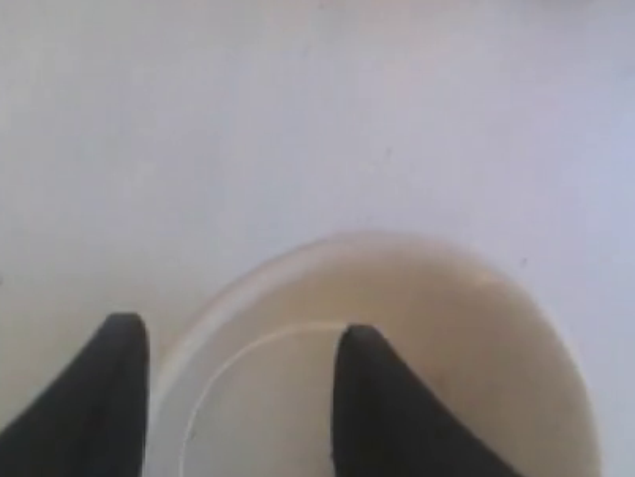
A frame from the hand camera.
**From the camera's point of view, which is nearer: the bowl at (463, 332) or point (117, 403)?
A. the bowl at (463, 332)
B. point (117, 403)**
B

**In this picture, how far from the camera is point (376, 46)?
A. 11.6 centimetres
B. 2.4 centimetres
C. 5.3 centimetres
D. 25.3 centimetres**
D

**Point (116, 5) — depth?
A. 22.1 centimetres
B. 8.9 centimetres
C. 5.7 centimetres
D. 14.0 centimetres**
A

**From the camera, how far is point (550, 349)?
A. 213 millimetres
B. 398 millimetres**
A

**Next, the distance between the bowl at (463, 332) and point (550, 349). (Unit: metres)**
0.023 metres.

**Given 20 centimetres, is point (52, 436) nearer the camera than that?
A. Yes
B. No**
A

